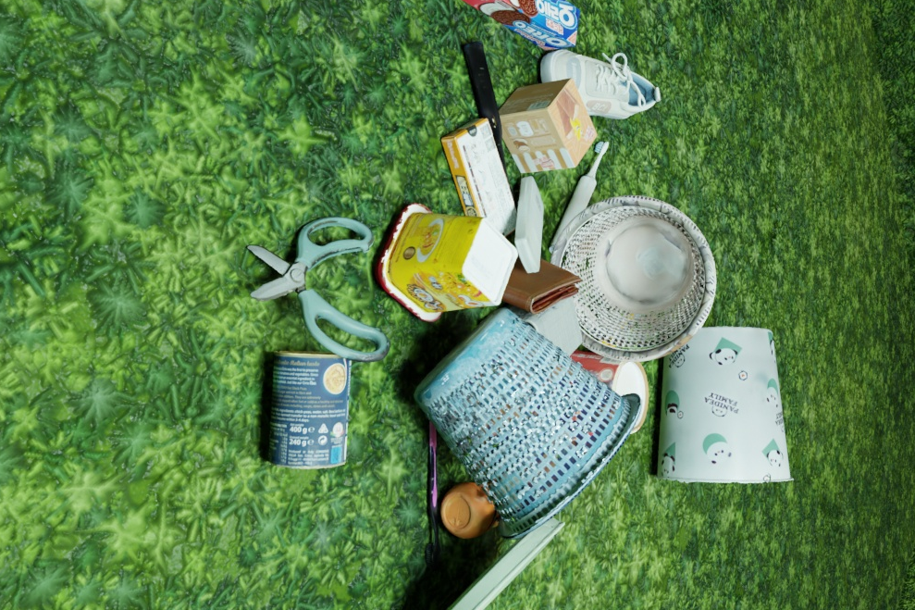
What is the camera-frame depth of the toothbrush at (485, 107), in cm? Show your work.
Opposite edges: (471, 41), (504, 171)
Real size across the line of sight ≈ 17.5 cm
Size in pixels = √((504 − 471)² + (171 − 41)²) = 134 px
Focal length ≈ 850 px
Distance = focal length × real size / size in pixels = 850 × 17.5 / 134 = 111.0 cm
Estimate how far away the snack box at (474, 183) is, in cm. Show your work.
Opposite edges: (467, 122), (504, 235)
Real size across the line of sight ≈ 15.2 cm
Size in pixels = √((504 − 467)² + (235 − 122)²) = 119 px
Distance = focal length × real size / size in pixels = 850 × 15.2 / 119 = 108.6 cm
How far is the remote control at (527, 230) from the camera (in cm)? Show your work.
Opposite edges: (532, 176), (526, 271)
Real size across the line of sight ≈ 12.7 cm
Size in pixels = √((532 − 526)² + (271 − 176)²) = 95 px
Distance = focal length × real size / size in pixels = 850 × 12.7 / 95 = 113.6 cm
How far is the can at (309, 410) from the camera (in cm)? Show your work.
Opposite edges: (308, 352), (308, 469)
Real size across the line of sight ≈ 11.4 cm
Size in pixels = 469 − 352 = 117 px
Distance = focal length × real size / size in pixels = 850 × 11.4 / 117 = 82.8 cm
